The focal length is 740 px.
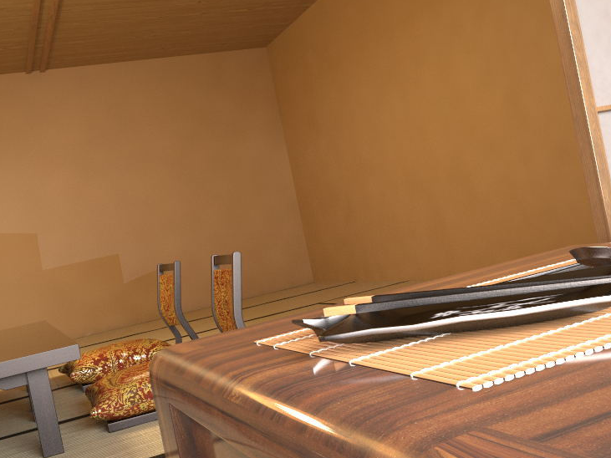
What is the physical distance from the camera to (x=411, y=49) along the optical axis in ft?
17.4

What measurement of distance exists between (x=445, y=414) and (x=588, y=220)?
4052mm

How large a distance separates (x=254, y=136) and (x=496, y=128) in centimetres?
344

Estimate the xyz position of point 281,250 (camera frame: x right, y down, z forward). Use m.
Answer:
(-0.25, 0.22, 7.61)

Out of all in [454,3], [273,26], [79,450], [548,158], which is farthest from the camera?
[273,26]

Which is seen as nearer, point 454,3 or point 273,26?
point 454,3

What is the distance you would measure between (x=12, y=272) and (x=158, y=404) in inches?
254

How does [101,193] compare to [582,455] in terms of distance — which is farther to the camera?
[101,193]

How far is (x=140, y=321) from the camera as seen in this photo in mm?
7015

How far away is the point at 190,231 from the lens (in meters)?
7.26

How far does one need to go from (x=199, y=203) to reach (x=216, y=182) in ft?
0.92

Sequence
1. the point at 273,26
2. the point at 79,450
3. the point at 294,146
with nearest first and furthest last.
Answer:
1. the point at 79,450
2. the point at 273,26
3. the point at 294,146

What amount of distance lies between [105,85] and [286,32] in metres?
1.81

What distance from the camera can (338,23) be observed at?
244 inches

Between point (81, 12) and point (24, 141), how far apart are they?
5.53ft

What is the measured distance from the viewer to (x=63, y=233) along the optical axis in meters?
6.81

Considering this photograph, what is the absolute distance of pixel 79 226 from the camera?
687 cm

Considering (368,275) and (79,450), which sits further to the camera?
(368,275)

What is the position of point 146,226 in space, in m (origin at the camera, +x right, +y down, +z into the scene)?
(-1.53, -0.03, 7.11)

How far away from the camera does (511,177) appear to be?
458cm

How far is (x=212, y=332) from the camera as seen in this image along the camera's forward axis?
5087 millimetres

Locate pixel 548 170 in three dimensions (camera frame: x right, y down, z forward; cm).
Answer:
(139, -34, 427)

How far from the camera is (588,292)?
1.55 feet
